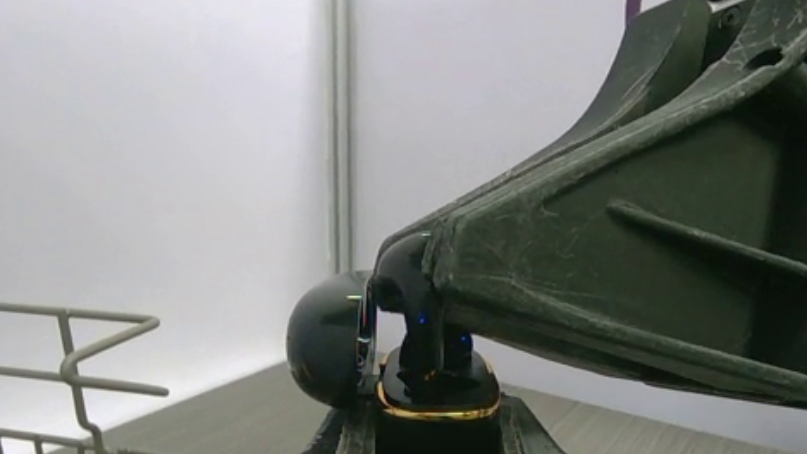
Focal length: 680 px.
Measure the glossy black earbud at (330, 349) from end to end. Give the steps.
Physical size ≈ 2.3 cm
Edges: (330, 279), (330, 404)
Size in pixels = 404 - 279 = 125 px
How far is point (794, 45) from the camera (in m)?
0.126
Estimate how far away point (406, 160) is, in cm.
96.9
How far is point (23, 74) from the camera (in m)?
0.635
